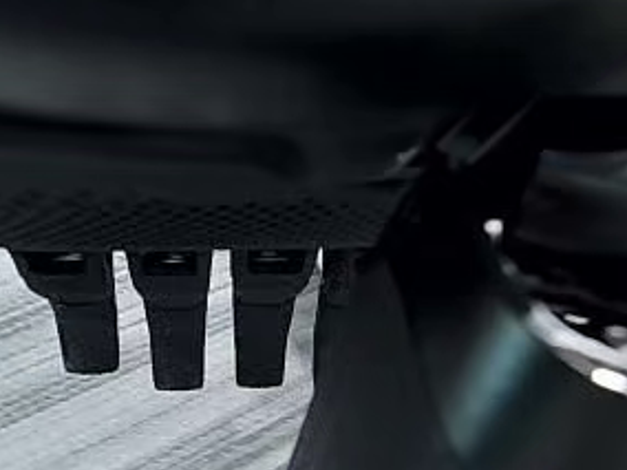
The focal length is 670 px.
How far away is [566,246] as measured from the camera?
0.230 ft

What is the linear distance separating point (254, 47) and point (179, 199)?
0.03 m

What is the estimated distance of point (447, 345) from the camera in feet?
0.21

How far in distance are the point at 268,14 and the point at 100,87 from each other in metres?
0.01

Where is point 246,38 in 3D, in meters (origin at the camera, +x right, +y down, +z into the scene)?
(-0.005, -0.015, 0.054)

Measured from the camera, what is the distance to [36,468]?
22.64 inches

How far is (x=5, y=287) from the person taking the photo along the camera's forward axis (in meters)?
0.64

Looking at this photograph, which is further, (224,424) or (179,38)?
(224,424)

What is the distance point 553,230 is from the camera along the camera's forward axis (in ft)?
0.23

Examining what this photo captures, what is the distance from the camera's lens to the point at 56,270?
127mm

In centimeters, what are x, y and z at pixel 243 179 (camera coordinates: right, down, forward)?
(-0.7, -0.6, 7.0)

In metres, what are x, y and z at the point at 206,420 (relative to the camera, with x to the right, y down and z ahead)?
(-0.109, 0.188, 0.655)

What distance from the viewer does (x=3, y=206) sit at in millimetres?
77

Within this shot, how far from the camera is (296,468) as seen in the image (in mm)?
84

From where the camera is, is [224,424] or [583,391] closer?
[583,391]

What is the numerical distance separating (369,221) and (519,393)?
0.03 m

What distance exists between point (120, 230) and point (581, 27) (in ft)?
0.19

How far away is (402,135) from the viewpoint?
64mm

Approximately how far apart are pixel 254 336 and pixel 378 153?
0.331 feet
